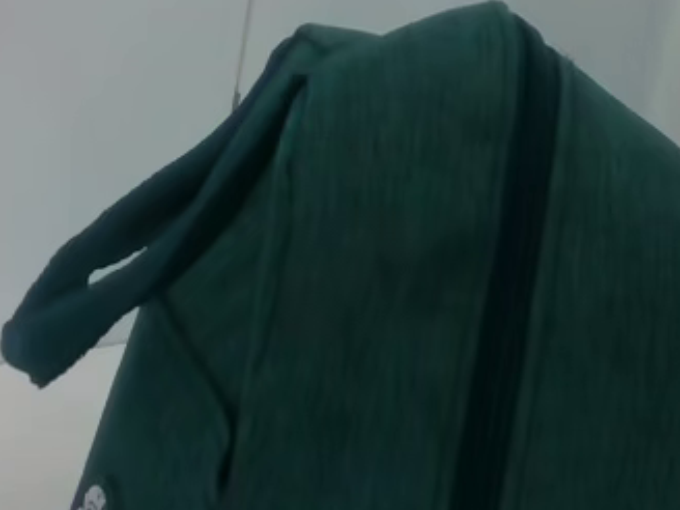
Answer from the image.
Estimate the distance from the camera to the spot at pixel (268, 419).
0.279 meters
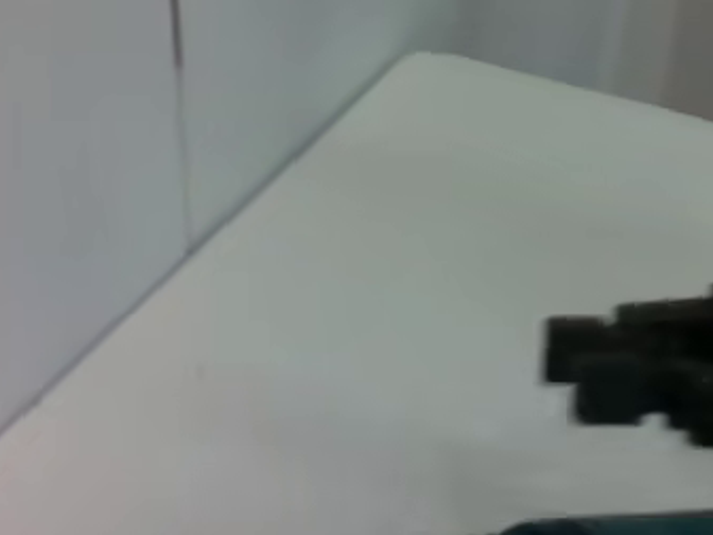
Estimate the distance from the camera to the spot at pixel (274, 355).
0.574 meters
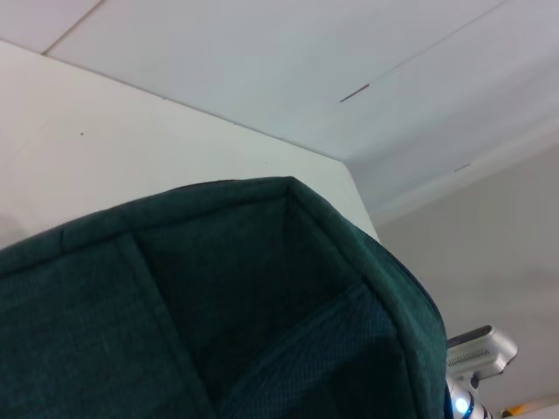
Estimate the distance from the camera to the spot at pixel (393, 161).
1.070 meters
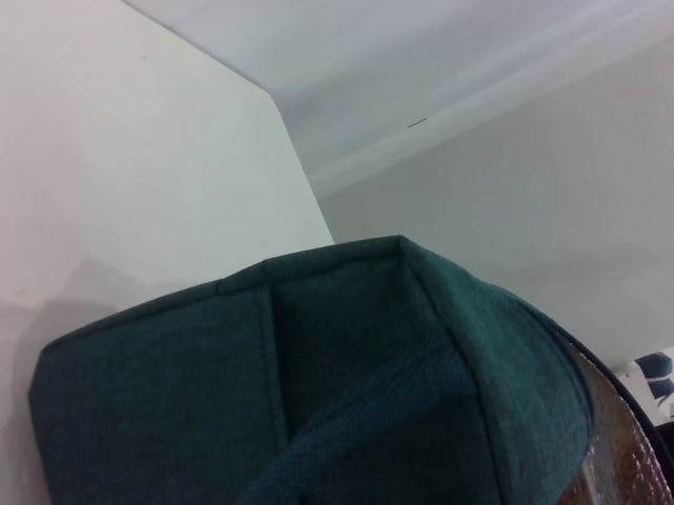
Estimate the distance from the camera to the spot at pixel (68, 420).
0.251 meters
